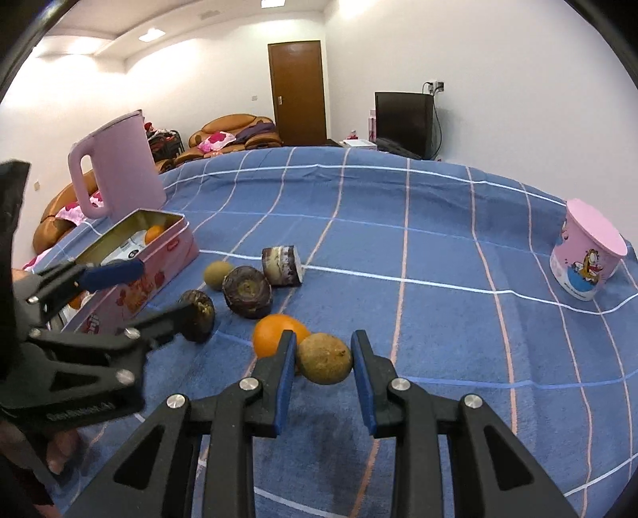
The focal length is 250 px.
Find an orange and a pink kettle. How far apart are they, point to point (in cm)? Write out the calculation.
Orange: pixel (269, 330), depth: about 14.0 cm
Pink kettle: pixel (129, 184), depth: about 33.1 cm
Gap in the image plane: about 38.8 cm
Depth gap = 33.1 - 14.0 = 19.1 cm
Straight-line distance = sqrt(gap in the image plane^2 + depth gap^2) = sqrt(38.8^2 + 19.1^2) = 43.2 cm
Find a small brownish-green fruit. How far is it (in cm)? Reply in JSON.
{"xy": [324, 358], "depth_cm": 10.2}
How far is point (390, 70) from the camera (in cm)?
151.9
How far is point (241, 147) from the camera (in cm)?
271.3
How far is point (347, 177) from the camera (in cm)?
31.5
